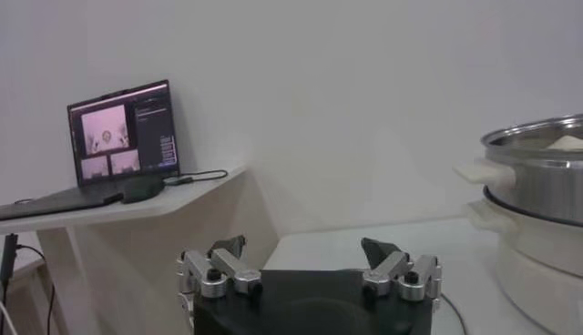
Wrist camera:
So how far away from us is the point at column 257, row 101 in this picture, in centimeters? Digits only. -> 76.1
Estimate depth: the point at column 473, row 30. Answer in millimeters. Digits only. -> 621
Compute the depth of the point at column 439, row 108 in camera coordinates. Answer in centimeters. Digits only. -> 66.2
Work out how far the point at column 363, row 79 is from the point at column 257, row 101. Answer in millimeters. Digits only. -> 266
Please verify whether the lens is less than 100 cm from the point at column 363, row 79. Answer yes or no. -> Yes
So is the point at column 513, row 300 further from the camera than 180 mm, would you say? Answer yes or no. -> Yes
